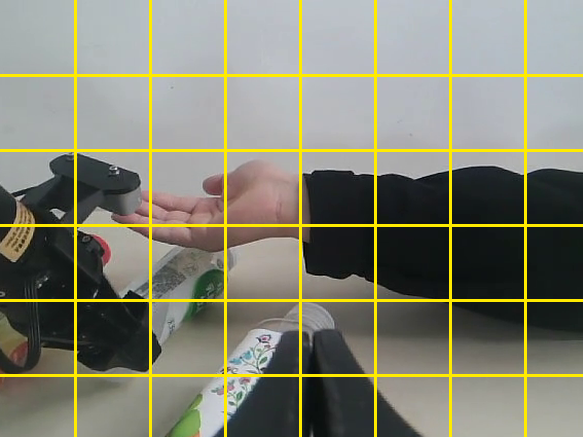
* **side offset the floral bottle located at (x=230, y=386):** 1.8 inches to the left.
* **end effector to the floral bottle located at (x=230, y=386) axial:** 6.4 inches.
